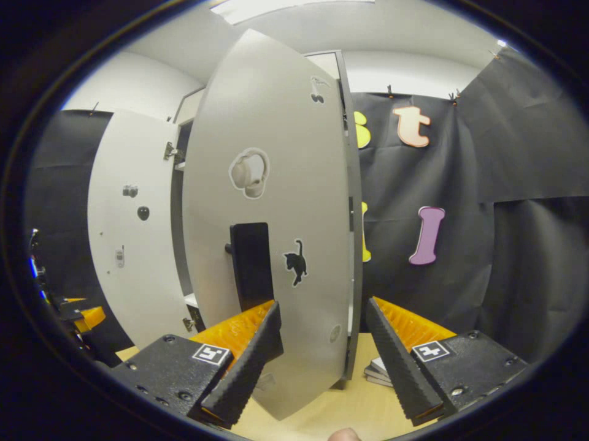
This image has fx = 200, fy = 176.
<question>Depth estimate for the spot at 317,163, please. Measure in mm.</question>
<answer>~261 mm</answer>
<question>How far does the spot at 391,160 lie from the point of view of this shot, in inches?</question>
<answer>~29.8 in</answer>
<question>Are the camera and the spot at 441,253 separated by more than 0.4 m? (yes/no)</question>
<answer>yes</answer>
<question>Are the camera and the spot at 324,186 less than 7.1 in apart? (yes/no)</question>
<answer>no</answer>
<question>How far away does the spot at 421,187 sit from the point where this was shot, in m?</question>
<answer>~0.707 m</answer>
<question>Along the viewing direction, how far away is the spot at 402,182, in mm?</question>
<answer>~742 mm</answer>
